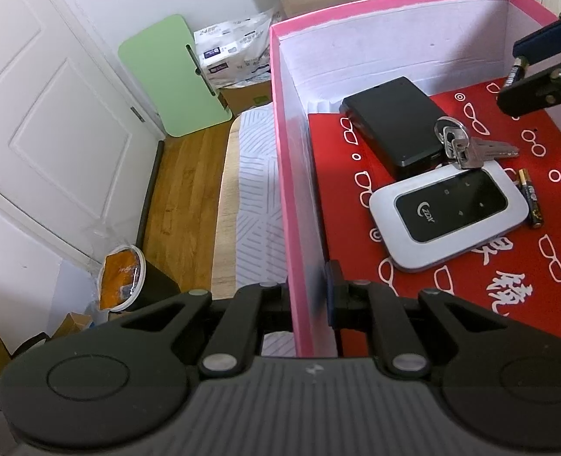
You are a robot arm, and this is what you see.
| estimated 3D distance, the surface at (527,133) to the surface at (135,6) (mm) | 1399 |
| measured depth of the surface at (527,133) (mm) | 187 |
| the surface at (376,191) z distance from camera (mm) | 201 |
